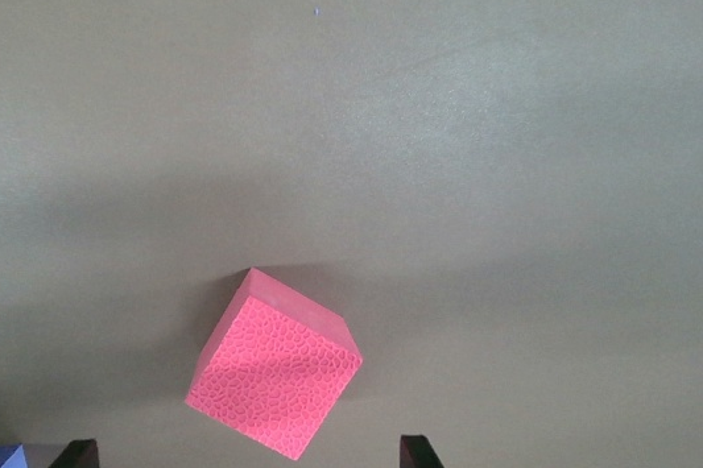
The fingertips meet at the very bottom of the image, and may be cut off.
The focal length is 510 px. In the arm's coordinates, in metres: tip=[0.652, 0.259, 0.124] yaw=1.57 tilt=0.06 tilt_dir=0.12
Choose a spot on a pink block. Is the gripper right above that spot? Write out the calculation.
Pink block: at (278, 357)
Going straight down, the gripper lands at: (257, 367)
Offset right in the image ≈ 0.010 m
Offset up in the image ≈ 0.004 m
Image right, in the arm's axes = (cos(yaw), sin(yaw)) = (cos(1.57), sin(1.57)) = (0.001, 1.000)
Image up, in the arm's axes = (-sin(yaw), cos(yaw)) = (-1.000, 0.001)
Move = offset right · image right + offset up · image up = 0.010 · (0.001, 1.000) + 0.004 · (-1.000, 0.001) = (-0.004, 0.010) m
New position = tip + move = (0.652, 0.259) + (-0.004, 0.010) = (0.648, 0.269) m
Distance to move = √((-0.004)² + 0.010²) = 0.011 m
Lined up (within 0.02 m)? 0.011 < 0.02, so yes
